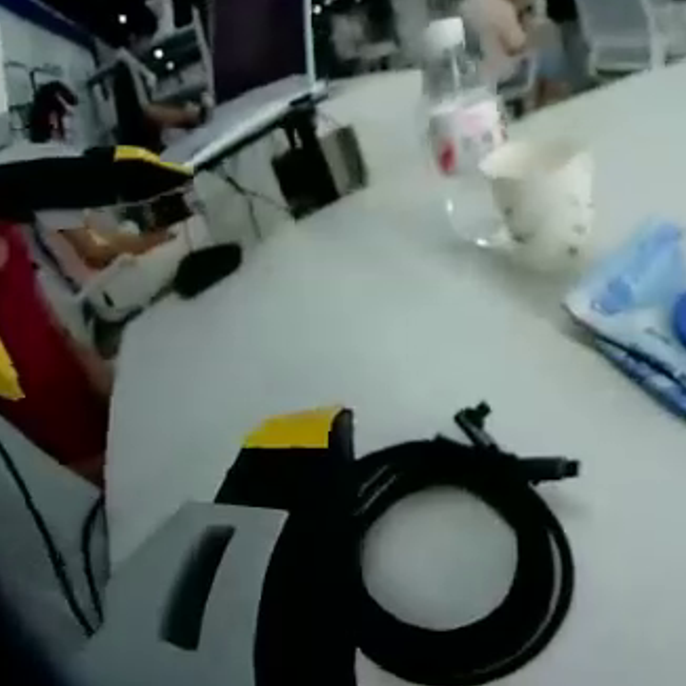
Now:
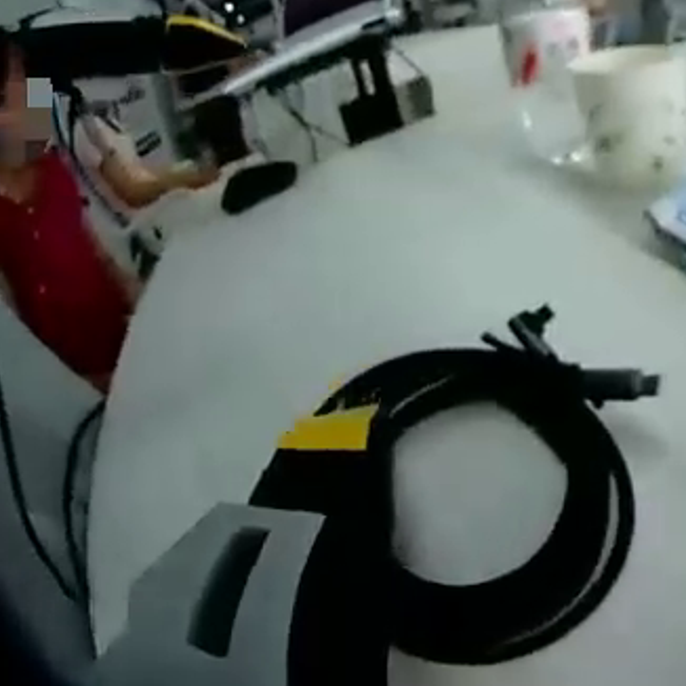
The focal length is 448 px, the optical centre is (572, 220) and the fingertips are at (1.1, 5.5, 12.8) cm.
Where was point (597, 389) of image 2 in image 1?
[531, 473]
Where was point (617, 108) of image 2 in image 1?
[528, 210]
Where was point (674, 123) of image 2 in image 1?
[582, 214]
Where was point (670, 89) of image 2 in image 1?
[575, 187]
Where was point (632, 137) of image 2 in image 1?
[544, 231]
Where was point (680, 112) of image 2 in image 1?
[587, 206]
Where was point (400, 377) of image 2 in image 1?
[369, 468]
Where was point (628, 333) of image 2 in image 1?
[552, 421]
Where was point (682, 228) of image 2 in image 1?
[595, 316]
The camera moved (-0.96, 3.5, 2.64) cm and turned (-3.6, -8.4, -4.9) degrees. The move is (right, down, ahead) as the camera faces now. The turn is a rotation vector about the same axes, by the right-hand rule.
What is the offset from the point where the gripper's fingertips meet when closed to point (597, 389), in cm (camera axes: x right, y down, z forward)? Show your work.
Match in image 1: (531, 473)
Lens distortion: too large to triangulate
Estimated depth ≈ 12.8 cm
Right of the camera ≈ 0.8 cm
Down from the camera ≈ 5.1 cm
Offset = (right, down, depth) − fingertips = (0.8, 5.1, 12.8) − (1.1, 5.5, 12.8) = (-0.3, -0.4, 0.0) cm
Is that point where the fingertips would close? yes
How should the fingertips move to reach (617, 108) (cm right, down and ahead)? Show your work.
Match in image 1: (528, 210)
Lens distortion: small
With the camera's turn undone = (528, 210) rotated by (3.6, 8.4, 4.9) degrees = (596, 181)
Parallax in y = 181 − 108 = 73 px
Pixels from centre = 181 − 220 = -39 px
Depth = (focal length × move down − pixels from centre × move ahead) ÷ parallax = (448 × 3.5 − (-39) × 2.64) ÷ 73 = (1568 − (-102.96)) ÷ 73 = 1670.96 ÷ 73 = 22.9 cm
Right of the camera ≈ 2.4 cm
Down from the camera ≈ -5.9 cm
Offset = (right, down, depth) − fingertips = (2.4, -5.9, 22.9) − (1.1, 5.5, 12.8) = (1.3, -11.4, 10.1) cm
Is that point where the fingertips would close? no
